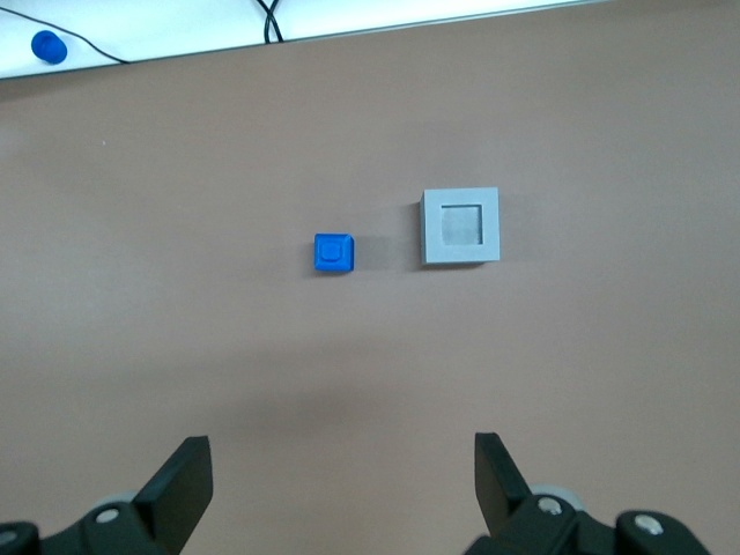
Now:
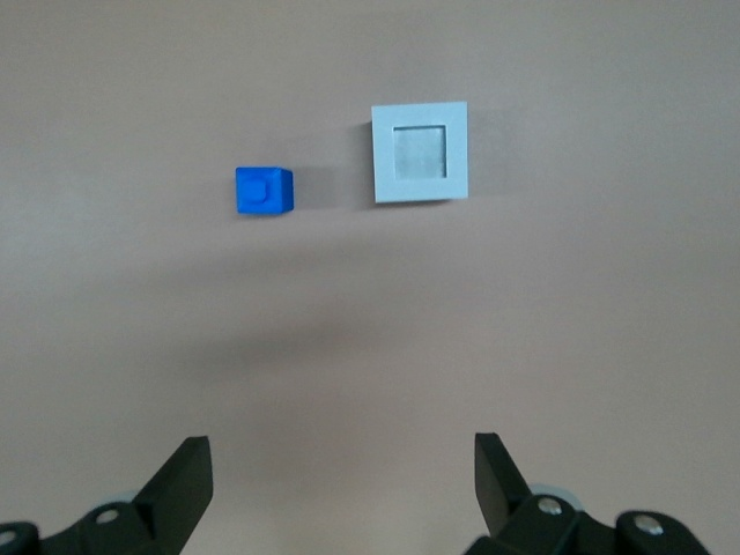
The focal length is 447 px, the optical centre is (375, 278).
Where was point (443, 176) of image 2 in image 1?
[479, 243]
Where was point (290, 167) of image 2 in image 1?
[353, 236]
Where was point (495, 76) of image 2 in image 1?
[517, 169]
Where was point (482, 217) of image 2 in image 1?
[509, 279]
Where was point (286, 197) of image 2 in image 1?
[351, 259]
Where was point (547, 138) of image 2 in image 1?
[560, 216]
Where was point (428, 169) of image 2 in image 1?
[467, 238]
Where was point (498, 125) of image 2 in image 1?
[521, 206]
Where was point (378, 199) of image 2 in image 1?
[428, 260]
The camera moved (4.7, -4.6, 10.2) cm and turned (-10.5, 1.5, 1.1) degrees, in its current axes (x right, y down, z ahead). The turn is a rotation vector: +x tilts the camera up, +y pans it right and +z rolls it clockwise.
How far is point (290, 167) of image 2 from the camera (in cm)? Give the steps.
In image 1: (353, 236)
Lens distortion: small
Corrected for the turn = (353, 236) rotated by (10.5, -1.5, -1.1) degrees = (339, 151)
Disparity in x = 339 - 290 = 49 px
Pixels from centre = 339 - 375 = -36 px
Depth = (focal length * move right - pixels from centre * move ahead) / disparity = (447 * 4.7 - (-36) * 10.2) / 49 = (2100.9 - (-367.2)) / 49 = 2468.1 / 49 = 50.4 cm
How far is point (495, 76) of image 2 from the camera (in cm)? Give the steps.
In image 1: (517, 169)
Lens distortion: small
Corrected for the turn = (517, 169) rotated by (10.5, -1.5, -1.1) degrees = (510, 76)
Disparity in x = 510 - 495 = 15 px
Pixels from centre = 510 - 375 = 135 px
Depth = (focal length * move right - pixels from centre * move ahead) / disparity = (447 * 4.7 - 135 * 10.2) / 15 = (2100.9 - 1377) / 15 = 723.9 / 15 = 48.3 cm
